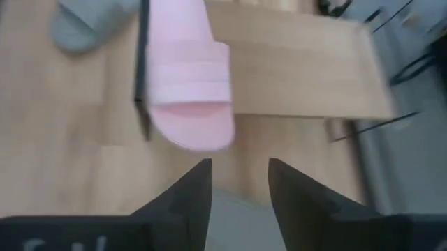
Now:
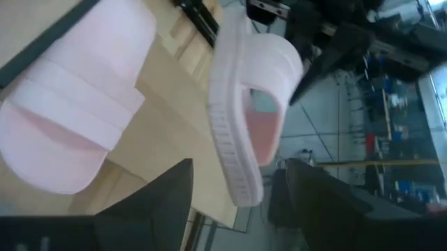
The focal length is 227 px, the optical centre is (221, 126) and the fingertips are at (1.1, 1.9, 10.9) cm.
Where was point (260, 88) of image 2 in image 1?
out of view
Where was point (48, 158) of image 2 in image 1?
[195, 128]
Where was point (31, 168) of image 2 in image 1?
[190, 139]
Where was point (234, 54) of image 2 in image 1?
out of view
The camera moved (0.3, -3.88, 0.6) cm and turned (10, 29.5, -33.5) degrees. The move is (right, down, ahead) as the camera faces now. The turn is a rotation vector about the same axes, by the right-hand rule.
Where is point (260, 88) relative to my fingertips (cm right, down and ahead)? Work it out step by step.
Match in image 1: out of view, so can't triangulate
Depth ≈ 14.8 cm
Right of the camera = (x − centre x) × depth / focal length = (260 − 221) × 14.8 / 227 = 2.5 cm
Down from the camera = (y − centre y) × depth / focal length = (88 − 126) × 14.8 / 227 = -2.5 cm
From the fingertips = (right, down, depth) − fingertips = (2.5, -2.5, 14.8) − (1.1, 1.9, 10.9) = (1.4, -4.4, 3.9) cm
Would closing now pinch that exact spot? no
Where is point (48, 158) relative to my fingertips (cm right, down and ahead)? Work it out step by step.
Match in image 1: (195, 128)
Lens distortion: small
Corrected for the turn = (195, 128) rotated by (-10, -29.5, 33.5) degrees = (54, 114)
Disparity in y = 114 − 158 = -44 px
Pixels from centre = 114 − 126 = -12 px
Depth = (focal length × move down − pixels from centre × move ahead) / disparity = (227 × (-3.88) − (-12) × 0.6) / (-44) = (-880.76 − (-7.2)) / (-44) = -873.56 / (-44) = 19.9 cm
Right of the camera ≈ -15.4 cm
Down from the camera ≈ 2.8 cm
From the fingertips = (right, down, depth) − fingertips = (-15.4, 2.8, 19.9) − (1.1, 1.9, 10.9) = (-16.5, 0.9, 9.0) cm
Would closing now pinch that exact spot? no
